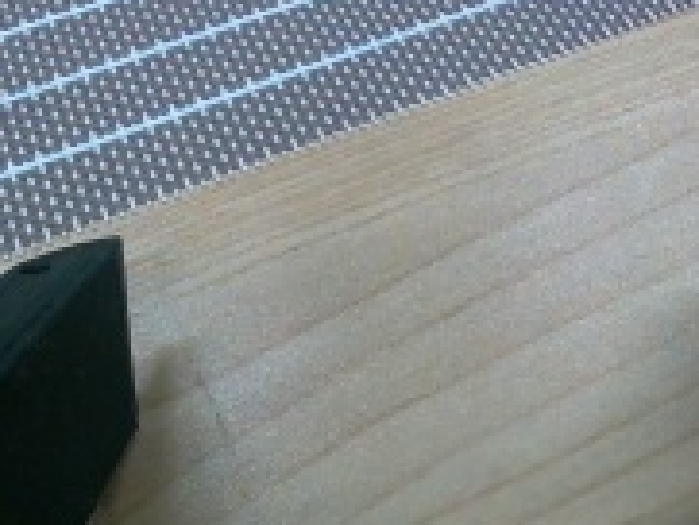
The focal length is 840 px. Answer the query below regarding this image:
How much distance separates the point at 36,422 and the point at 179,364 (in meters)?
0.03

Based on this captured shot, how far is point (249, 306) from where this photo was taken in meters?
0.11

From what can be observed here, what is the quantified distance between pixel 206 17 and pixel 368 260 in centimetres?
4.9

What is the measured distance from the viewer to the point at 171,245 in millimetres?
111

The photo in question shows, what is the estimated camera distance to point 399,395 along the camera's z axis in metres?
0.10

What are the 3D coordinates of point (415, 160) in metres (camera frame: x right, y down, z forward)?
(0.009, -0.014, 0.117)

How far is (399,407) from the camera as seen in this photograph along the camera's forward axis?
10.1 cm

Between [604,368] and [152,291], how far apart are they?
5.8 centimetres

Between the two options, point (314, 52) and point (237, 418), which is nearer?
point (237, 418)

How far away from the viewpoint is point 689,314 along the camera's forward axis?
0.11 meters

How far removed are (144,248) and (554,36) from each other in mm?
68

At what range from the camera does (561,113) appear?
0.12m

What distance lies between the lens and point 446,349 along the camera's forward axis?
10.4cm

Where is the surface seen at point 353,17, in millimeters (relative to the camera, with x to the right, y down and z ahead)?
(1, -38, 128)

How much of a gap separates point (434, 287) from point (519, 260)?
1.2 centimetres

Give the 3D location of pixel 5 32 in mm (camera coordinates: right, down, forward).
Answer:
(-52, -35, 128)

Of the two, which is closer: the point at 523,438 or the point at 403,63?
the point at 523,438

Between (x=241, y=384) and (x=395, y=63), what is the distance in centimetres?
5.3

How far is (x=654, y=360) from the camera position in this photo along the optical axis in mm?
103

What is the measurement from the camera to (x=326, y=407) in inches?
3.97

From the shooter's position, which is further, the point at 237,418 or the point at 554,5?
the point at 554,5
